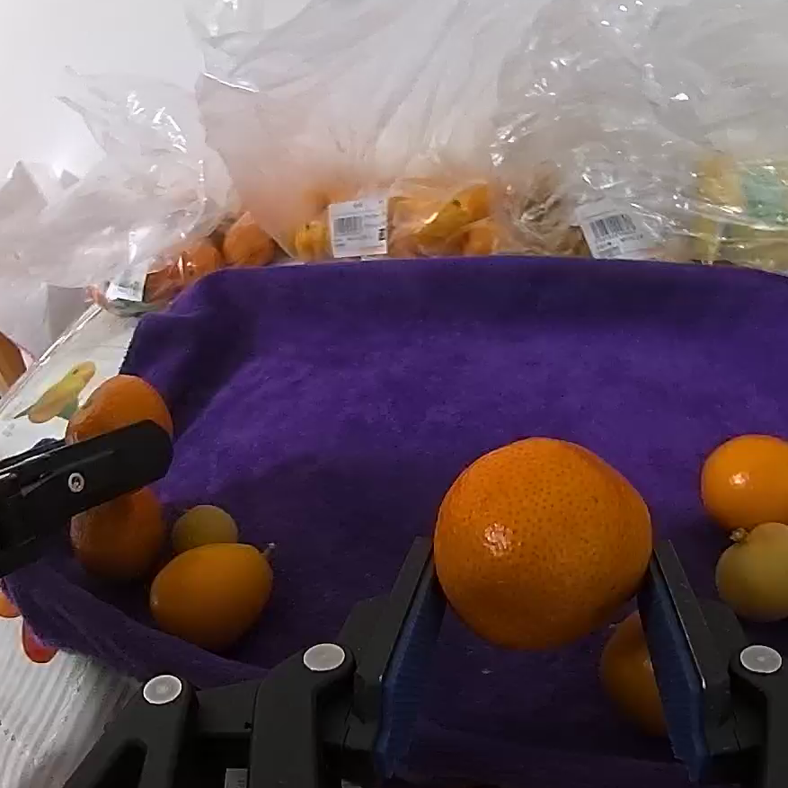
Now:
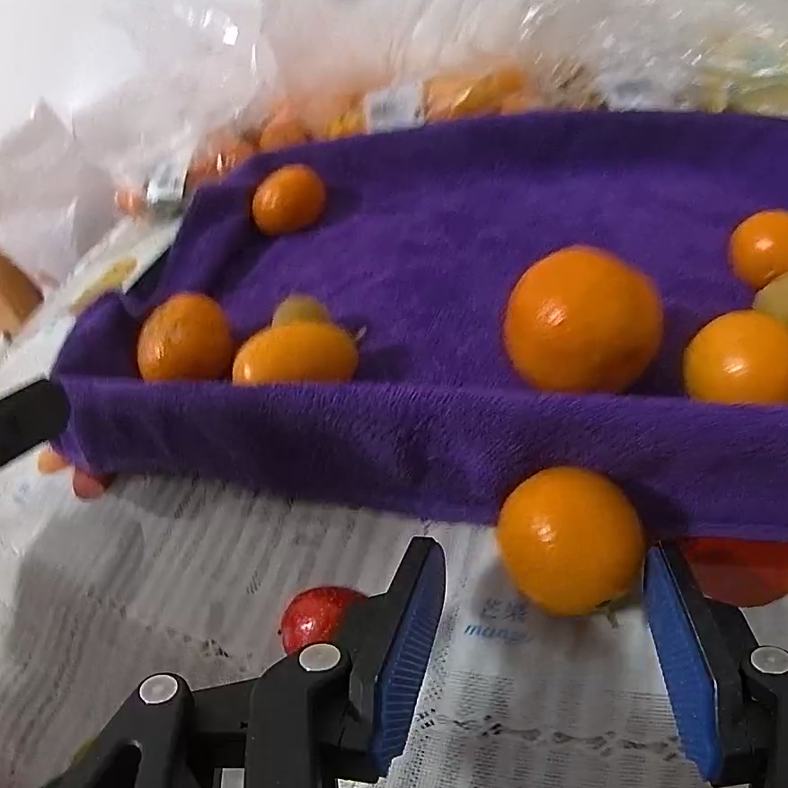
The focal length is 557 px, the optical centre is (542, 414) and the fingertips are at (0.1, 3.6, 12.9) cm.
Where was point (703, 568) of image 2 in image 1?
out of view
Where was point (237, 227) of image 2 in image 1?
[184, 364]
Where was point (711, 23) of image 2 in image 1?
[707, 156]
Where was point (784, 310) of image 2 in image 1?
[753, 578]
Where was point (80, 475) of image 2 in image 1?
[27, 636]
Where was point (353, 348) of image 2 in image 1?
[268, 576]
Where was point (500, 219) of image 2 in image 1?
[453, 394]
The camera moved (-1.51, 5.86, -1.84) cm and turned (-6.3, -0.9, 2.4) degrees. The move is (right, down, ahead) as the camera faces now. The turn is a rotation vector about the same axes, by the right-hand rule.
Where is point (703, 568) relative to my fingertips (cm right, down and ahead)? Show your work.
In image 1: out of view, so can't triangulate
Depth by eye ≈ 12.9 cm
Right of the camera ≈ 4.0 cm
Down from the camera ≈ 3.8 cm
From the fingertips = (right, down, depth) - fingertips = (4.0, 3.8, 12.9) - (0.1, 3.6, 12.9) = (3.9, 0.2, 0.0) cm
Would closing now pinch that exact spot? maybe
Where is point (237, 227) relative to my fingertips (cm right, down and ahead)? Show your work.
In image 1: (184, 364)
Lens distortion: too large to triangulate
Depth by eye ≈ 25.1 cm
Right of the camera ≈ -16.1 cm
Down from the camera ≈ -9.9 cm
From the fingertips = (right, down, depth) - fingertips = (-16.1, -9.9, 25.1) - (0.1, 3.6, 12.9) = (-16.2, -13.5, 12.2) cm
Would closing now pinch that exact spot? no
